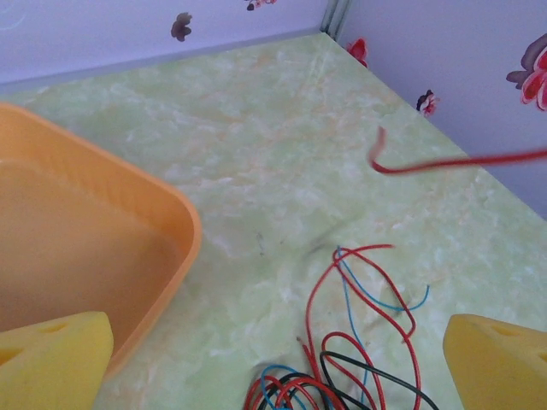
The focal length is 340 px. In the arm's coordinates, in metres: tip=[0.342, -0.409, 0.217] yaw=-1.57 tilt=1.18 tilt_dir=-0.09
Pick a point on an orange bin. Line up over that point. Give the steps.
Orange bin: at (99, 237)
Spot straight below the gripper: (216, 403)
Gap right in the image: about -0.121 m
Gap up in the image: about 0.122 m
Image right, in the arm's axes = (cos(yaw), sin(yaw)) = (cos(-1.57), sin(-1.57)) = (0.001, -1.000)
Image up, in the arm's axes = (-sin(yaw), cos(yaw)) = (1.000, 0.001)
Move = gap right * image right + gap up * image up = -0.121 * (0.001, -1.000) + 0.122 * (1.000, 0.001) = (0.122, 0.121) m
Goal = tip + move = (0.342, -0.409) + (0.122, 0.121) = (0.464, -0.288) m
Distance to move = sqrt(0.122^2 + 0.121^2) = 0.172 m
Already lined up (within 0.02 m)? 0.172 >= 0.02, so no
